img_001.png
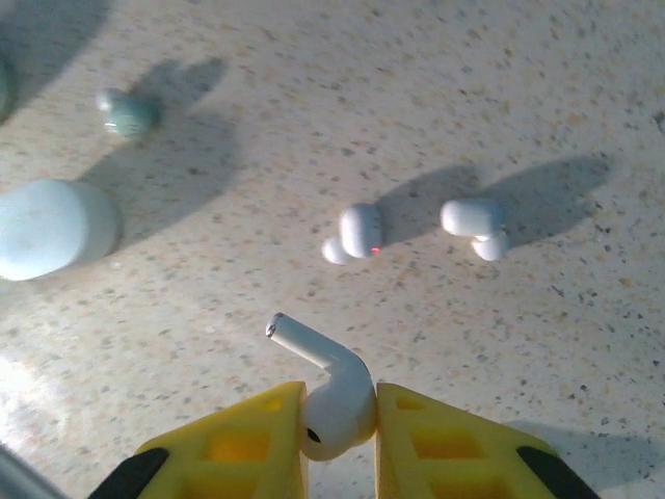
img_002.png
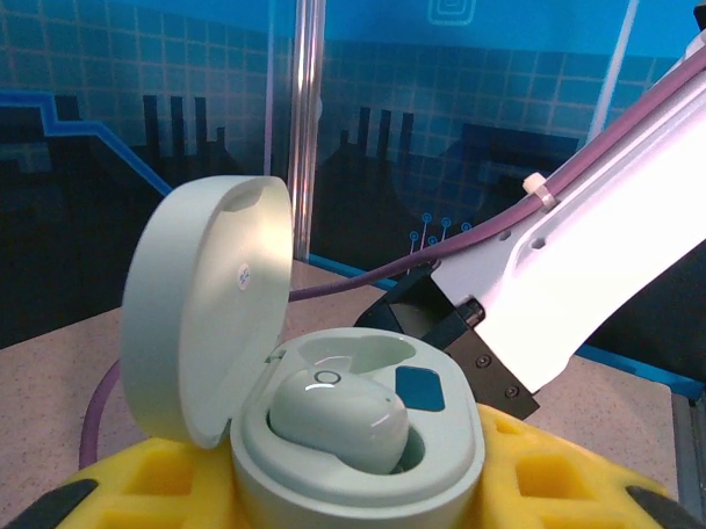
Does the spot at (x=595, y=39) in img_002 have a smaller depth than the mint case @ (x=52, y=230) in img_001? no
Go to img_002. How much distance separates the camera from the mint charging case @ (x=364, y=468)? 60 millimeters
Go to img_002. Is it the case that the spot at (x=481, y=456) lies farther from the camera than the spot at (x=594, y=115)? no
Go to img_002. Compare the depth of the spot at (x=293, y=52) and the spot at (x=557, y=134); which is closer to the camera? the spot at (x=557, y=134)
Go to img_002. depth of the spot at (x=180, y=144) 682 millimeters
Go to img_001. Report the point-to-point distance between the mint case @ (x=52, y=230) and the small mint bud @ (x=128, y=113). 59 millimeters
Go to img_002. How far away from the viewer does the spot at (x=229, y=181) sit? 67 millimeters
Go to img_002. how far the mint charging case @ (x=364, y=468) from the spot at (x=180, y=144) 707 millimeters
